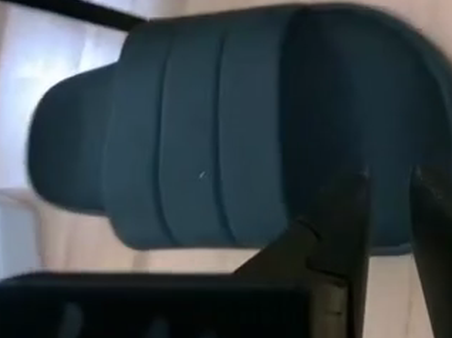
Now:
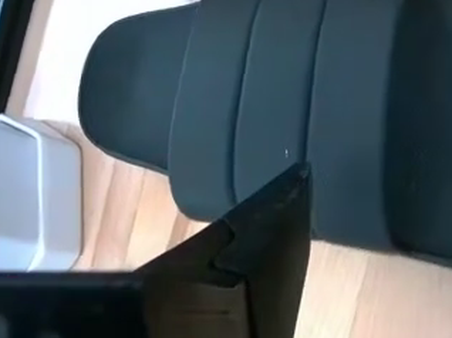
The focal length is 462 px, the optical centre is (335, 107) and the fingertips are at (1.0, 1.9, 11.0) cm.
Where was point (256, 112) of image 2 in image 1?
[174, 145]
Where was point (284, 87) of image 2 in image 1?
[196, 120]
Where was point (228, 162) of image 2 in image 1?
[155, 194]
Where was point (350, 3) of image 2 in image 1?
[243, 41]
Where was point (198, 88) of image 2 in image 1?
[123, 132]
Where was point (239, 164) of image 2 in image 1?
[165, 193]
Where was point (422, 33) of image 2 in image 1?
[307, 59]
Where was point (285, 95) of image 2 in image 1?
[197, 126]
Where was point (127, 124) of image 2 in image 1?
[74, 178]
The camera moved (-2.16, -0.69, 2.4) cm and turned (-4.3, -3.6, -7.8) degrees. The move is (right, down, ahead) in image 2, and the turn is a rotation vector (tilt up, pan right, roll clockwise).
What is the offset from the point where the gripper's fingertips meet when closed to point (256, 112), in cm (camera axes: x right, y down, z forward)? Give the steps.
Same point in image 1: (174, 145)
Lens distortion: small
Corrected for the turn = (174, 145) rotated by (4.3, 3.6, 7.8) degrees = (205, 90)
Parallax in x = 205 - 256 = -51 px
Pixels from centre = 205 - 335 = -130 px
Depth = (focal length * move right - pixels from centre * move ahead) / parallax = (462 * (-2.16) - (-130) * 2.4) / (-51) = (-997.92 - (-312)) / (-51) = -685.92 / (-51) = 13.4 cm
Right of the camera = (x - centre x) * depth / focal length = (256 - 335) * 13.4 / 462 = -2.3 cm
Down from the camera = (y - centre y) * depth / focal length = (112 - 107) * 13.4 / 462 = 0.1 cm
From the fingertips = (right, down, depth) - fingertips = (-2.3, 0.1, 13.4) - (1.0, 1.9, 11.0) = (-3.3, -1.8, 2.4) cm
Is that point where the fingertips would close? no
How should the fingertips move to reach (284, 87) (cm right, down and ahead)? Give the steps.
Same point in image 1: (196, 120)
Lens distortion: small
Corrected for the turn = (196, 120) rotated by (4.3, 3.6, 7.8) degrees = (229, 69)
Parallax in x = 229 - 284 = -55 px
Pixels from centre = 229 - 335 = -106 px
Depth = (focal length * move right - pixels from centre * move ahead) / parallax = (462 * (-2.16) - (-106) * 2.4) / (-55) = (-997.92 - (-254.4)) / (-55) = -743.52 / (-55) = 13.5 cm
Right of the camera = (x - centre x) * depth / focal length = (284 - 335) * 13.5 / 462 = -1.5 cm
Down from the camera = (y - centre y) * depth / focal length = (87 - 107) * 13.5 / 462 = -0.6 cm
From the fingertips = (right, down, depth) - fingertips = (-1.5, -0.6, 13.5) - (1.0, 1.9, 11.0) = (-2.5, -2.5, 2.5) cm
Is that point where the fingertips would close? no
